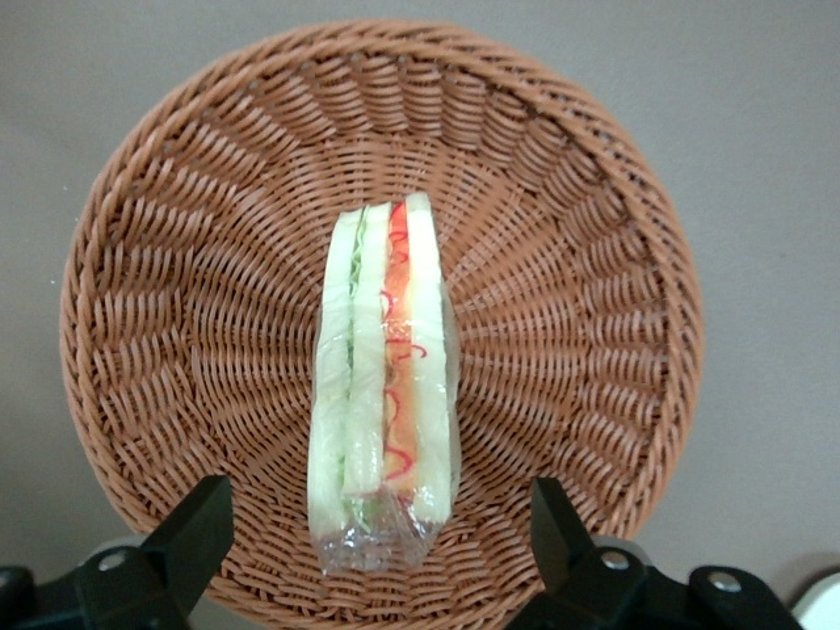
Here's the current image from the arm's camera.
Should you shift left or right to be lined up with the basket near (565, 330)?
=> right
what correction lines the end effector up with the sandwich near (383, 381)? horizontal and vertical
=> 0.2 centimeters to the left, 2.8 centimeters up
The basket near (565, 330): does the gripper go up or down in its camera picture to point straight at it?
=> up
how much further does the gripper need to advance to be level with the sandwich near (383, 381)
=> 2.4 centimeters
